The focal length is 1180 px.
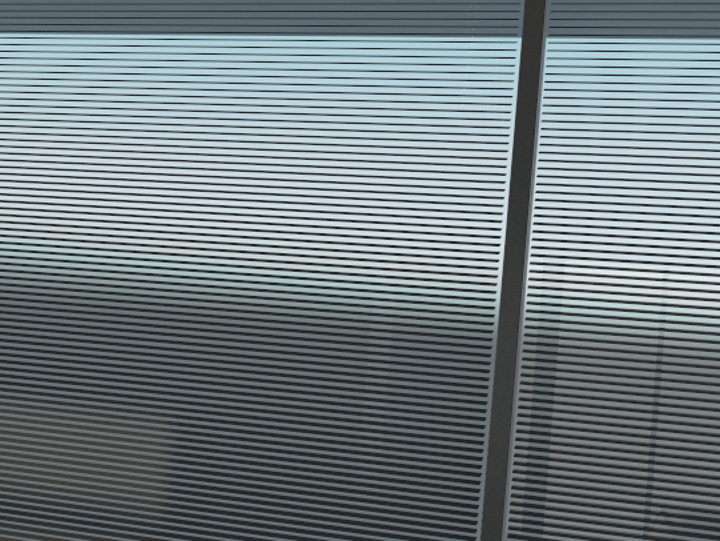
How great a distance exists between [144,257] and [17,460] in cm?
63

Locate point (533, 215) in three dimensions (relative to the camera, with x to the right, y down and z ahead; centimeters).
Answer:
(40, -13, 274)

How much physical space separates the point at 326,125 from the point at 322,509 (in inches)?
37.0

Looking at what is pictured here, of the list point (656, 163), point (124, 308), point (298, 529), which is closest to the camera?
point (656, 163)

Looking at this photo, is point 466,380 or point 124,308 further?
point 124,308

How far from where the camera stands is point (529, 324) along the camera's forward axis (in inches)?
107

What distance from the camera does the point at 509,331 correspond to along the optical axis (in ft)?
8.96

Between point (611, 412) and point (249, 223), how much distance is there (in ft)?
3.27

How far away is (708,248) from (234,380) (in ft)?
3.89

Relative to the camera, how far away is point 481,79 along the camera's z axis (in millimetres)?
2828

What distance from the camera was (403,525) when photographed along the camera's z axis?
280 centimetres

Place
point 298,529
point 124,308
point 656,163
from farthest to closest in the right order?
point 124,308 > point 298,529 > point 656,163

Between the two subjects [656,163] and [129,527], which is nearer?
[656,163]

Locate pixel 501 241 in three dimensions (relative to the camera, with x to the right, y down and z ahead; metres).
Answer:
(0.33, -0.07, 2.78)

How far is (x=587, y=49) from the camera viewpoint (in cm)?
273

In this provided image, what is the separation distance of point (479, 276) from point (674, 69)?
2.10 ft

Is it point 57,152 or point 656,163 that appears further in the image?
point 57,152

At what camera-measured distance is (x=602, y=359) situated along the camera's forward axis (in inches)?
104

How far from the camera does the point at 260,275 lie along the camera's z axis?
2931 millimetres

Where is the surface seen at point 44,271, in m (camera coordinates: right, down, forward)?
(-0.84, 0.00, 3.15)

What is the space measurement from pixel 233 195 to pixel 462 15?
28.5 inches

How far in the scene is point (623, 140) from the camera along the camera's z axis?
268 centimetres

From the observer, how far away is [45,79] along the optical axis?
316cm
